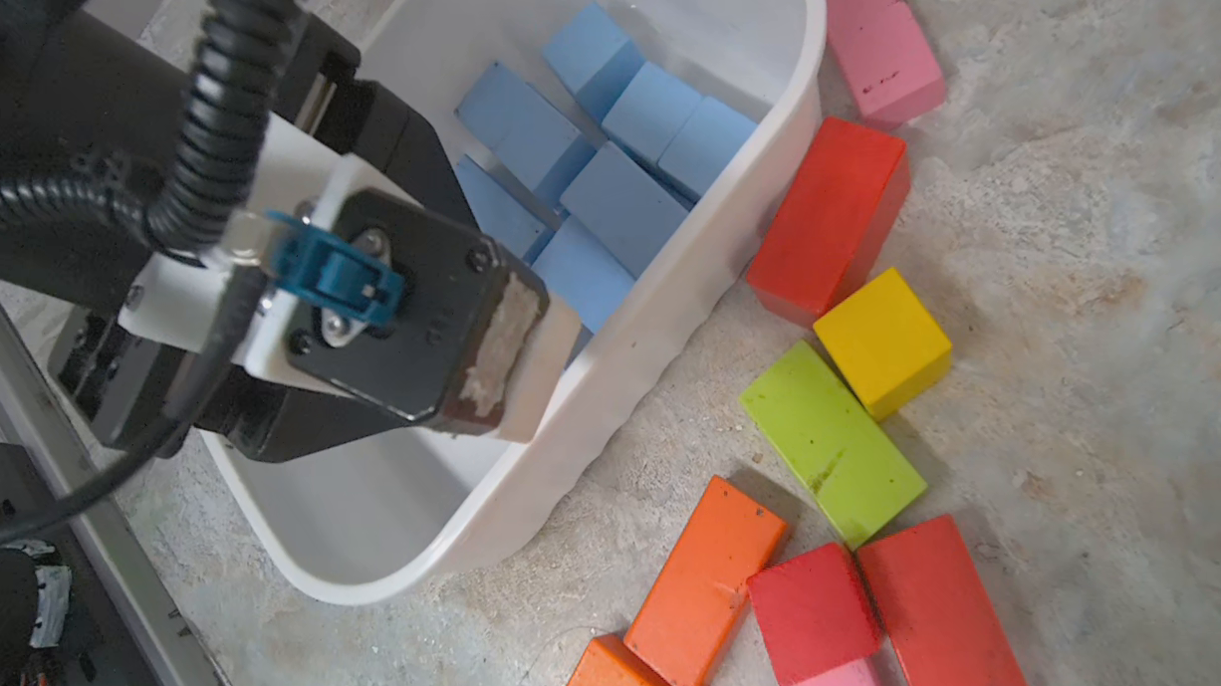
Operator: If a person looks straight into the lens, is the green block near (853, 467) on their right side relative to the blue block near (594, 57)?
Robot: No
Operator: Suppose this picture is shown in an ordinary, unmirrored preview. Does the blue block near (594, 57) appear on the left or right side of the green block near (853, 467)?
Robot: Left
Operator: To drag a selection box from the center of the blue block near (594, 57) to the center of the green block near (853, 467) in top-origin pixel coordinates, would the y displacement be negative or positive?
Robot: Positive
